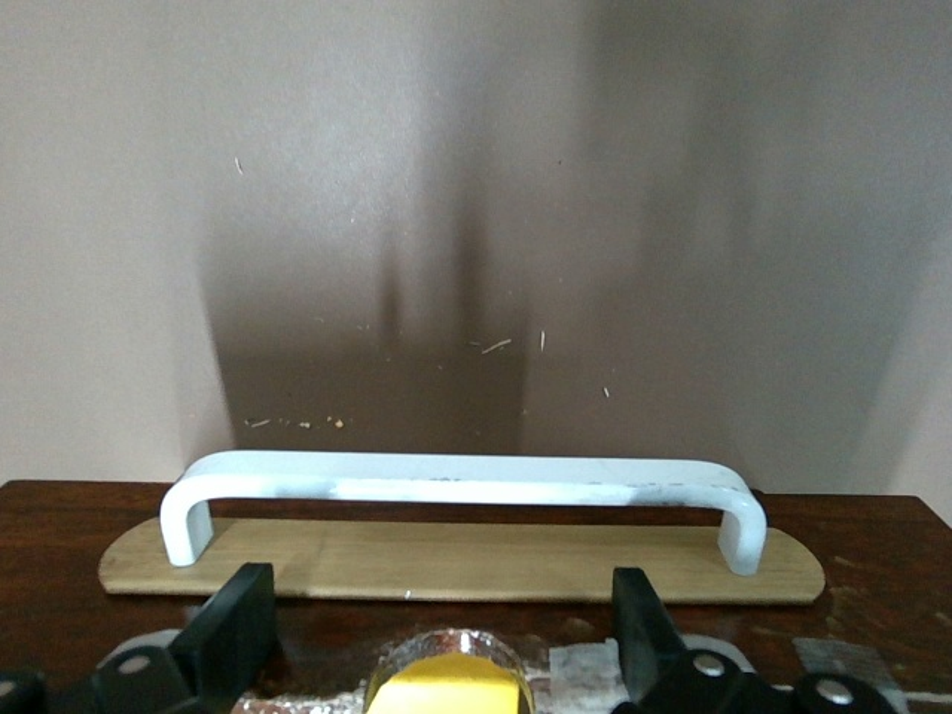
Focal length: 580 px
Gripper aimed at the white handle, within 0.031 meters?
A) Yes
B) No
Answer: B
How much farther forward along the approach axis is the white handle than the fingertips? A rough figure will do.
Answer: 0.02 meters
